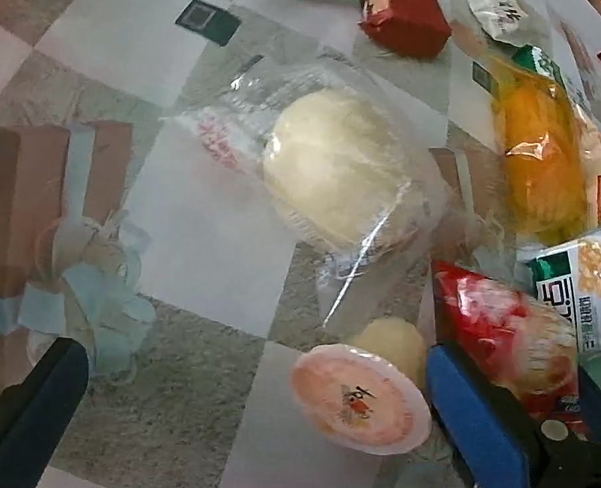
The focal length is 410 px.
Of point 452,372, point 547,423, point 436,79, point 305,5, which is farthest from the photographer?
point 436,79

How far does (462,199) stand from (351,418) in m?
0.119

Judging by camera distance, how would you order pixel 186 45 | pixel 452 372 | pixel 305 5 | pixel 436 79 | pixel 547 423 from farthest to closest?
pixel 436 79, pixel 305 5, pixel 186 45, pixel 452 372, pixel 547 423

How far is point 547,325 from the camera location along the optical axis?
0.430 ft

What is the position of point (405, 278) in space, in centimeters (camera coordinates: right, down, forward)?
(4.4, 1.4, 16.8)

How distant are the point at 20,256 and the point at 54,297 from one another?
18 mm

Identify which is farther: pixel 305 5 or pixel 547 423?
pixel 305 5

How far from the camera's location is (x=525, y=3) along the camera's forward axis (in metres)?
0.287

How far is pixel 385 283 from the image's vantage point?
164mm

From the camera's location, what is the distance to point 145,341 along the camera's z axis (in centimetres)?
12.3

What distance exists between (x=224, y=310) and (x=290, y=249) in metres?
0.033

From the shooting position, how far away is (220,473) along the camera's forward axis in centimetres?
12.2

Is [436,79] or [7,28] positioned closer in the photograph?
[7,28]

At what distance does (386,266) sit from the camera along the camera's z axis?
6.48 inches

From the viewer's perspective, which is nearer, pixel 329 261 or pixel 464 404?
pixel 464 404

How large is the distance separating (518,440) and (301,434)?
8.6 centimetres

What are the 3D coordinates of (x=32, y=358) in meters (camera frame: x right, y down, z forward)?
(-0.083, 0.037, 0.106)

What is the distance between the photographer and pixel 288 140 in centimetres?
11.8

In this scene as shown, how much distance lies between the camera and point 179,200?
0.451ft

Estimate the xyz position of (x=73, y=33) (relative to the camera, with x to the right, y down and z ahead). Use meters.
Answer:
(-0.088, -0.084, 0.129)

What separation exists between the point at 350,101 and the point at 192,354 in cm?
9.5

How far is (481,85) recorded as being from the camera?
0.226m

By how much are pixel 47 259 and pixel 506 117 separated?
0.222 m
